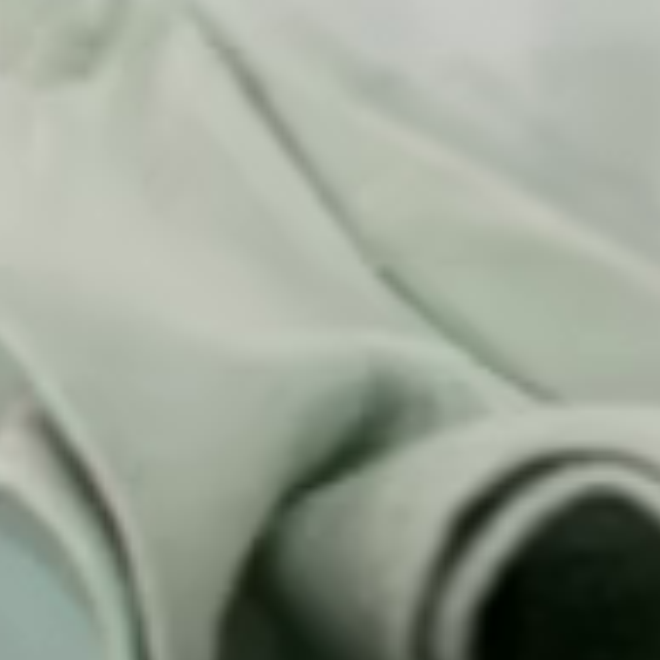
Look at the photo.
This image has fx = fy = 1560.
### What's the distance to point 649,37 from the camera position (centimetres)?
43.7 cm from the camera.

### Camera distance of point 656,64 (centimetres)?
It's 43.5 cm away.

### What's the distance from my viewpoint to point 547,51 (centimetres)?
45.1 cm, roughly.

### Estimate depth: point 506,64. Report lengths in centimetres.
The camera is 45.6 cm from point 506,64.

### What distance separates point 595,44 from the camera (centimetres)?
Its depth is about 44.4 cm.

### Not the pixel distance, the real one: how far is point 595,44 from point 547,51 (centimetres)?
They're about 1.4 cm apart.

